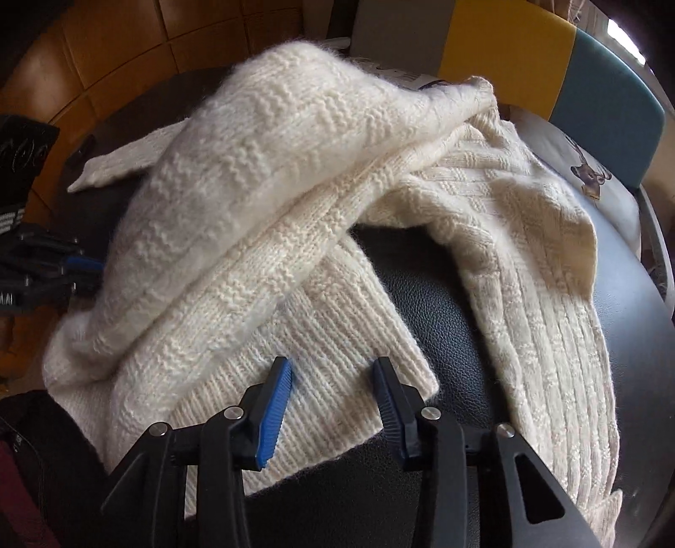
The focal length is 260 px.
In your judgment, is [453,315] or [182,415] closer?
[182,415]

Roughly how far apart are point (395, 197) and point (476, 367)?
0.342 feet

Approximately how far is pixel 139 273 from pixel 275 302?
61 mm

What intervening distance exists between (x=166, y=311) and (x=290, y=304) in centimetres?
5.8

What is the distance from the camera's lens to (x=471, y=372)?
117 mm

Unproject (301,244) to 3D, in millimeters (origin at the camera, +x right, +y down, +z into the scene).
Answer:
(-14, -22, 115)

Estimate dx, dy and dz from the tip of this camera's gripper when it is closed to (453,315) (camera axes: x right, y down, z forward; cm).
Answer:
(6.5, -2.4, 0.0)

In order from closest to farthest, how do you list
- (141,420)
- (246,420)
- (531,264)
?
(246,420), (141,420), (531,264)

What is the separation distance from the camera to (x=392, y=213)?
0.477 feet

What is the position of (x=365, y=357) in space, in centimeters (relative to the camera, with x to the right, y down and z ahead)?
(1.5, 2.9, 11.3)

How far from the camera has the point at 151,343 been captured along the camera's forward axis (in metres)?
0.093

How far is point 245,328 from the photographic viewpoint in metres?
0.110

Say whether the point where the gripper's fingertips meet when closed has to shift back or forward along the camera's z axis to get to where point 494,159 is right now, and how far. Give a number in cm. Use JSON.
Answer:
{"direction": "forward", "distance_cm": 3.8}

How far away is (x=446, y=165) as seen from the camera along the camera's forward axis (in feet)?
0.538

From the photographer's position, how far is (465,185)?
15.9cm

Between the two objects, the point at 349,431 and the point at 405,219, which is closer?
the point at 349,431

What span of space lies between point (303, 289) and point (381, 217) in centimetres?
6.5

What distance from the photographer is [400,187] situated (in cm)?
13.5

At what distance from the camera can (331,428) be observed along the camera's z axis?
4.26 inches

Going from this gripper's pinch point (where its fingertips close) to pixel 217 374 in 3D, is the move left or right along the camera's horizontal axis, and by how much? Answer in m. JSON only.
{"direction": "left", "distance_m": 0.056}

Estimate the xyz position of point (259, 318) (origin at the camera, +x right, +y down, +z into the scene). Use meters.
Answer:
(-0.032, 0.011, 0.112)

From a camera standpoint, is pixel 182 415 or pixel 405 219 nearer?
pixel 182 415

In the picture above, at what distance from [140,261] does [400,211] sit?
136mm

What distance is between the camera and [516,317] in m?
0.128

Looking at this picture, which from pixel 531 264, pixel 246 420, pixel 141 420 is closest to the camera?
pixel 246 420

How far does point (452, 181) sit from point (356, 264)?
0.341ft

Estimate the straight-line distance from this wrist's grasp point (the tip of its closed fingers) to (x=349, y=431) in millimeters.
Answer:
35
